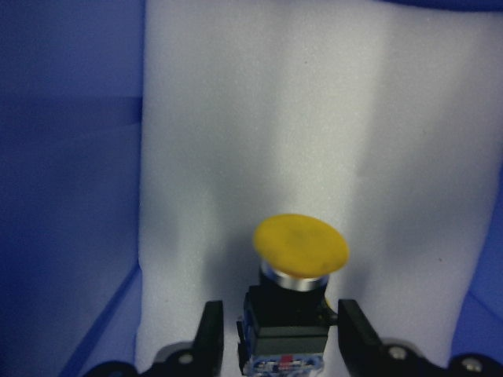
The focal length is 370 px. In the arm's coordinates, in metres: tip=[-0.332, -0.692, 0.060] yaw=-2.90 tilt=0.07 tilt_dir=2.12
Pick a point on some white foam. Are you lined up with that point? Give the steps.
White foam: at (348, 113)
Where the gripper would land: (280, 320)
Offset right in the image ≈ 0.035 m
Offset up in the image ≈ 0.088 m
Image right, in the arm's axes = (cos(yaw), sin(yaw)) = (cos(-2.90), sin(-2.90)) = (-0.971, -0.239)
Image up, in the arm's axes = (-sin(yaw), cos(yaw)) = (0.239, -0.971)
Move = offset right × image right + offset up × image up = 0.035 × (-0.971, -0.239) + 0.088 × (0.239, -0.971) = (-0.013, -0.094) m
Target = tip + move = (-0.332, -0.692) + (-0.013, -0.094) = (-0.345, -0.786) m
Length of the move = √((-0.013)² + (-0.094)²) = 0.095 m
Lined up (within 0.02 m)? 0.095 ≥ 0.02, so no
